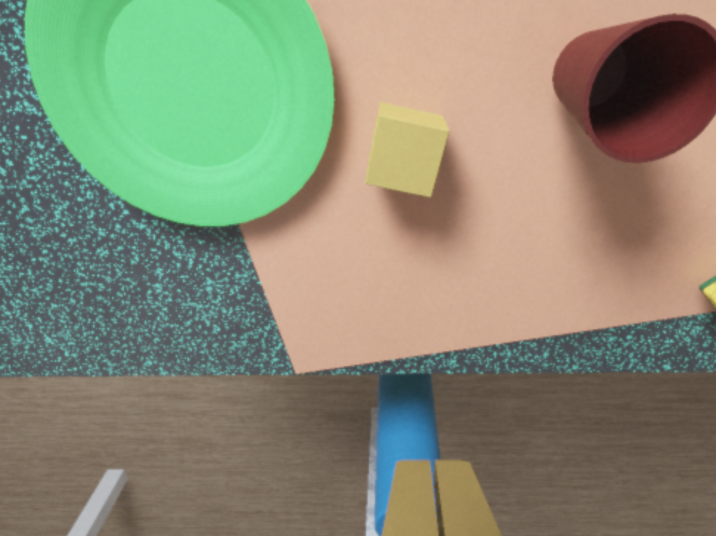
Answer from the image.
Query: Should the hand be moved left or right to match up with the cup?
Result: right
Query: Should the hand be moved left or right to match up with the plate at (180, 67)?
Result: left
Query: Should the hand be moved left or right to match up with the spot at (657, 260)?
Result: right
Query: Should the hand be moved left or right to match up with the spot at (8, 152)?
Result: left
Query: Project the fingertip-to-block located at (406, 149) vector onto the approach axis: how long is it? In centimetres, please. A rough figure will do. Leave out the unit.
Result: 25
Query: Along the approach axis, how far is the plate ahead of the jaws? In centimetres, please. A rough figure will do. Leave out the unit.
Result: 29
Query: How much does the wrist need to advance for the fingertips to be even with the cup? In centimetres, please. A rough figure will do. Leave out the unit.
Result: 27
